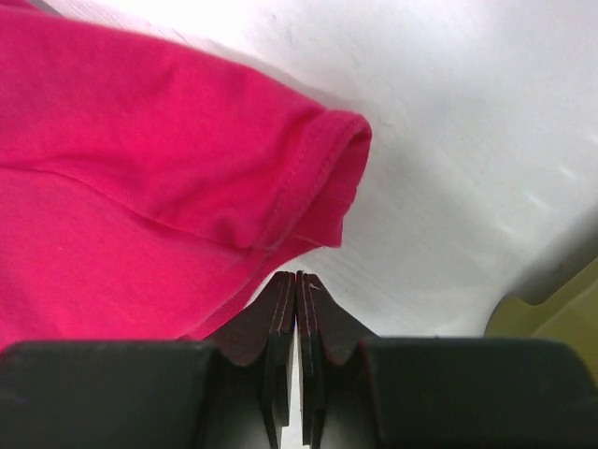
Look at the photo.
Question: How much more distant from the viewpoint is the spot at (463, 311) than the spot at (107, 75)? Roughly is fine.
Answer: approx. 69 mm

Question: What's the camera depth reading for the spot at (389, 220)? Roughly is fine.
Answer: approx. 163 mm

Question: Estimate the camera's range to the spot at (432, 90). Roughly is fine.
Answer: approx. 137 mm

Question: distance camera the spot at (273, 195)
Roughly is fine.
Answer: approx. 142 mm

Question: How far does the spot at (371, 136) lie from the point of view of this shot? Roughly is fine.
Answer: approx. 139 mm

